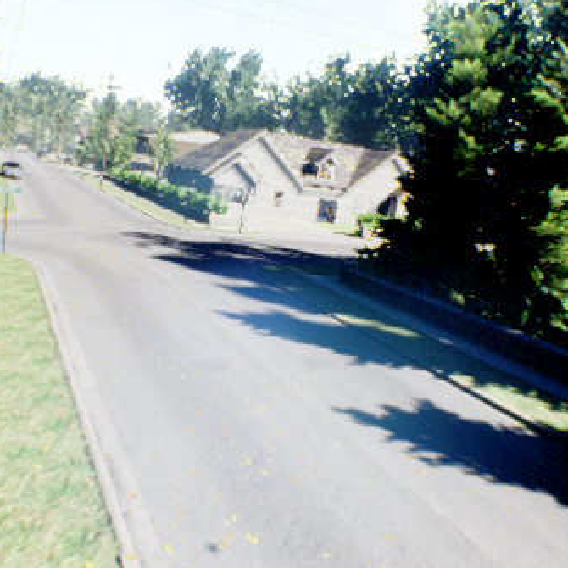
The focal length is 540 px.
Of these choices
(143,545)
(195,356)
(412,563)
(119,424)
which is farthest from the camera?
(195,356)

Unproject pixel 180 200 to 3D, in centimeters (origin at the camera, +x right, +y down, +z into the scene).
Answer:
(-876, -697, 4386)

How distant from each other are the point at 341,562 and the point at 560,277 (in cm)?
1251

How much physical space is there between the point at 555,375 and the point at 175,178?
43.8 metres

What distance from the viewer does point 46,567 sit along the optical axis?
5678 mm

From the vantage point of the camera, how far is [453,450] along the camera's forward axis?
10381 mm

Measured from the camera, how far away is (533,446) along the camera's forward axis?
441 inches

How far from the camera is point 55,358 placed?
35.5 feet

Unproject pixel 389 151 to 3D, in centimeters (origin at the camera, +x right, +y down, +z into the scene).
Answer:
(1031, -1361, 5591)

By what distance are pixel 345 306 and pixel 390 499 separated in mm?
11423

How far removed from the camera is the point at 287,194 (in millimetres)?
50675

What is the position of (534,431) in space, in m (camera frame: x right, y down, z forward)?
(4.98, 2.94, 11.94)

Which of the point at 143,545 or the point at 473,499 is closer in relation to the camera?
the point at 143,545

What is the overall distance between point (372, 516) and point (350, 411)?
3351 mm

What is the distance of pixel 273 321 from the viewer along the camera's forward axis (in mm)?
16575

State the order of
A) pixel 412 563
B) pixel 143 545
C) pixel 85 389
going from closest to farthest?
pixel 143 545, pixel 412 563, pixel 85 389

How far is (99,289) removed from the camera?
16.9m

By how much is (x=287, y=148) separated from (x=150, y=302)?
131 ft

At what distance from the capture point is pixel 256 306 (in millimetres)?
18022

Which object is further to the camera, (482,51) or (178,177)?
(178,177)

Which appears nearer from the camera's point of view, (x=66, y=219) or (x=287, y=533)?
(x=287, y=533)

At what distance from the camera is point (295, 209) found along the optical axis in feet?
169

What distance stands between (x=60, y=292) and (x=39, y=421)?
8211 mm
